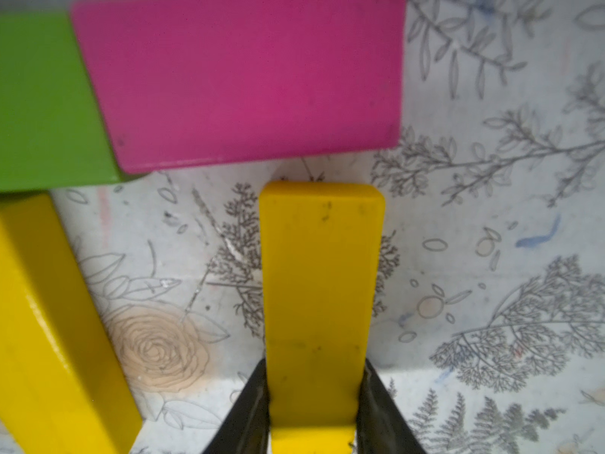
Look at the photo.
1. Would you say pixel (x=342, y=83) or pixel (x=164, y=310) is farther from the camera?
Pixel (x=164, y=310) is deeper.
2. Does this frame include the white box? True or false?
false
